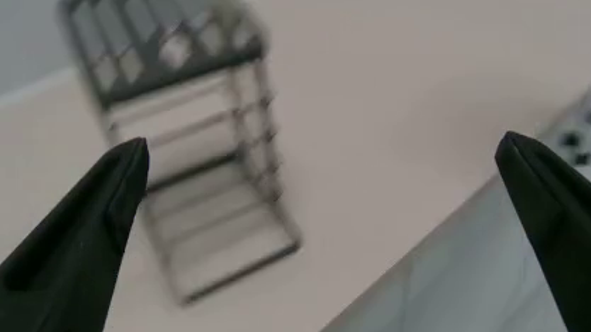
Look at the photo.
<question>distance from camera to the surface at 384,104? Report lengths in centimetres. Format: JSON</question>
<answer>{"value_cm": 53.4}</answer>
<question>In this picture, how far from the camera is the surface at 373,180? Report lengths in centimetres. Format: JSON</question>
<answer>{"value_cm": 43.5}</answer>
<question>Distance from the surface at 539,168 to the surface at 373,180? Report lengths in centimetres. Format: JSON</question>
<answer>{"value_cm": 32.5}</answer>
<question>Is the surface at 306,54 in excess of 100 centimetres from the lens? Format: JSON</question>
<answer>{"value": false}</answer>
